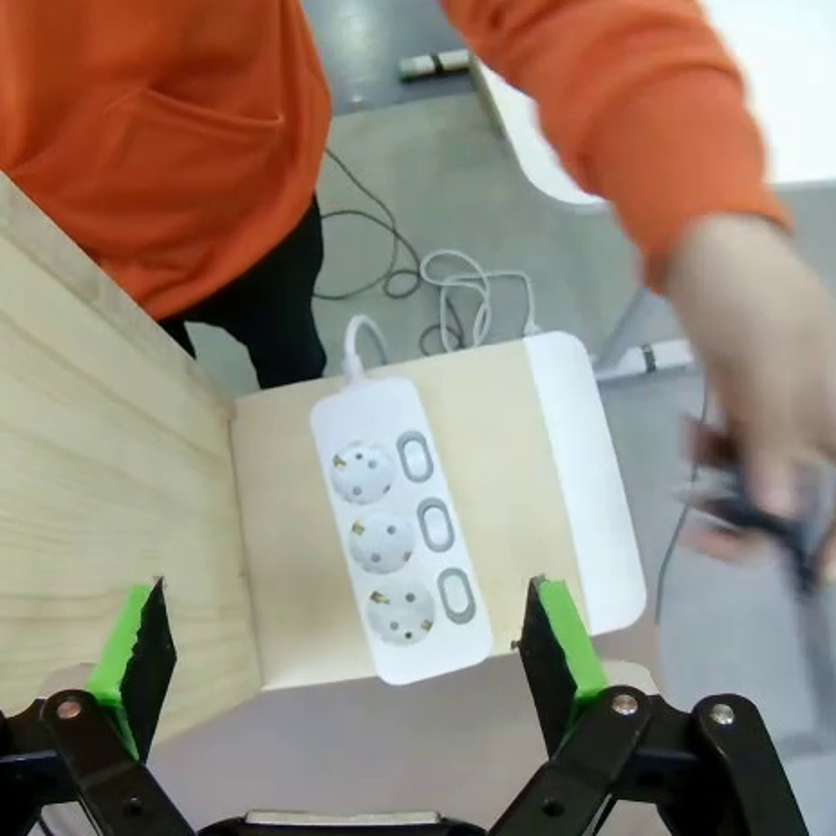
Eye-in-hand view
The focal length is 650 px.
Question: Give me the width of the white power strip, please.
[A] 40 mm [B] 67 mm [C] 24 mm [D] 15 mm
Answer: B

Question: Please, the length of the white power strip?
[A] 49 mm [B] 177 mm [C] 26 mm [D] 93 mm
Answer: B

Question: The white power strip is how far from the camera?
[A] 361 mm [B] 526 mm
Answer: A

